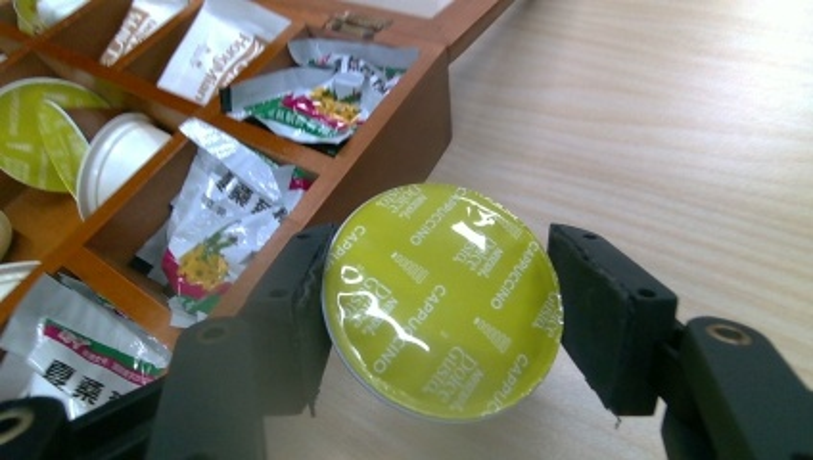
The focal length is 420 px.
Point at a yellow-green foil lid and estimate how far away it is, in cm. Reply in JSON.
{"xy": [441, 301], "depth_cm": 8.3}
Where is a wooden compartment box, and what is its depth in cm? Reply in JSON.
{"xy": [388, 158], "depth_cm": 15.0}
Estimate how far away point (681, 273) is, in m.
0.15
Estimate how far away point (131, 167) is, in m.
0.15
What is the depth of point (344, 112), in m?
0.15
